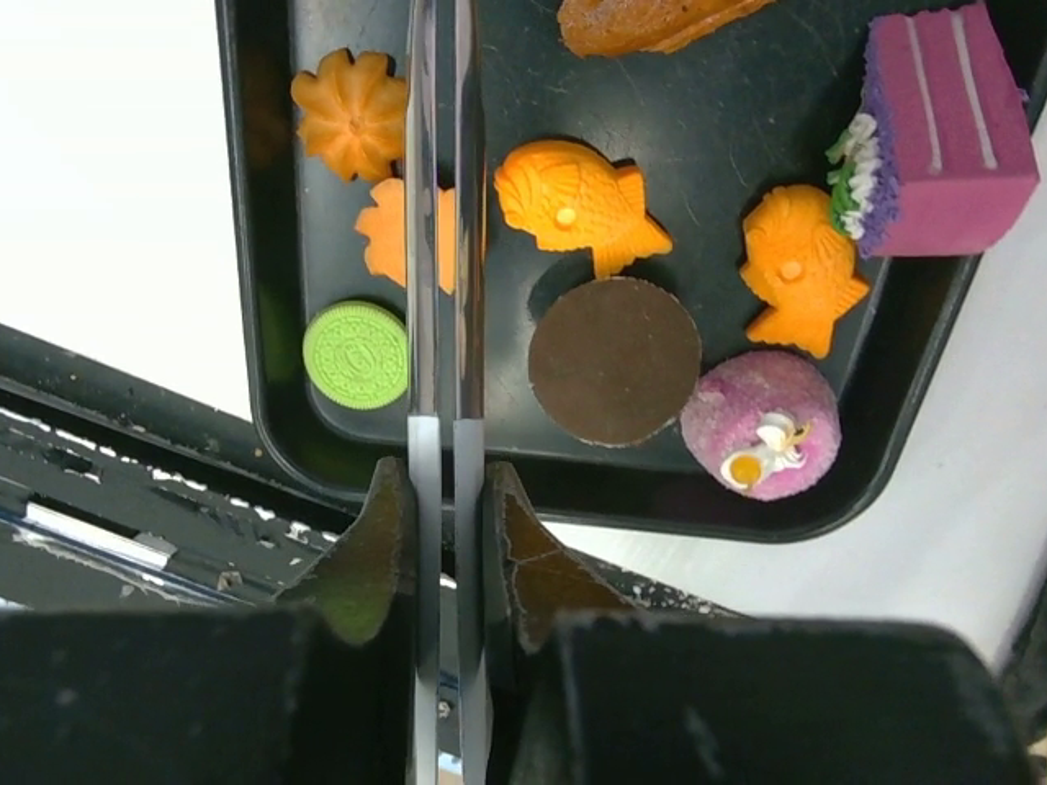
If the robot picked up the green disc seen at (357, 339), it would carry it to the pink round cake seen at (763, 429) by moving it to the right in the frame.
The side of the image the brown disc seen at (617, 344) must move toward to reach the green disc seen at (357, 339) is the left.
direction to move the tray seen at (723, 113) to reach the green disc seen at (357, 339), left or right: left
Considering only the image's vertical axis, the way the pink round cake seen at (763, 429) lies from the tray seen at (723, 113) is down.
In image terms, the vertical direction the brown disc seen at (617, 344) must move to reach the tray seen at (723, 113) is up.
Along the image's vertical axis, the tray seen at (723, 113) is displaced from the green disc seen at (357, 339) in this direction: up.
